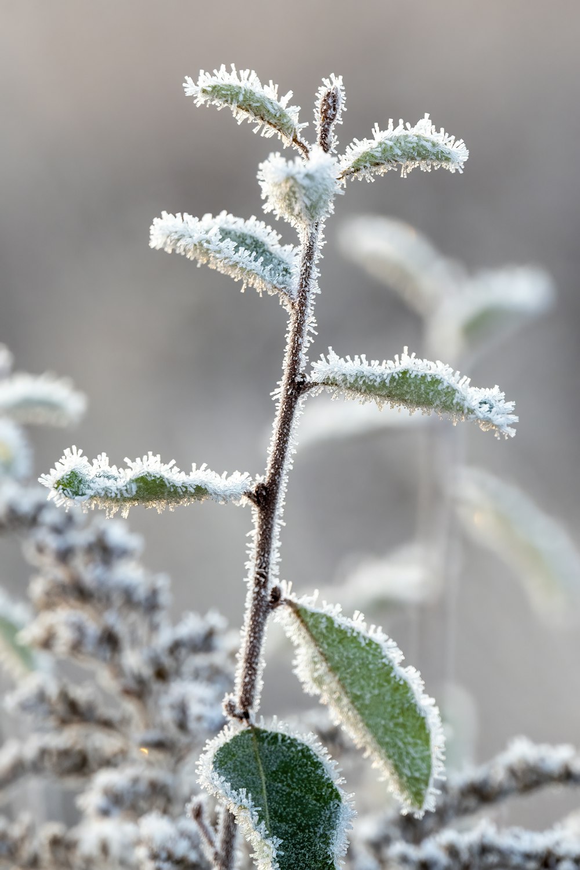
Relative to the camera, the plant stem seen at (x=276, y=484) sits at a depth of 15.2 cm.
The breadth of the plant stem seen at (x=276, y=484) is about 0.3 cm.
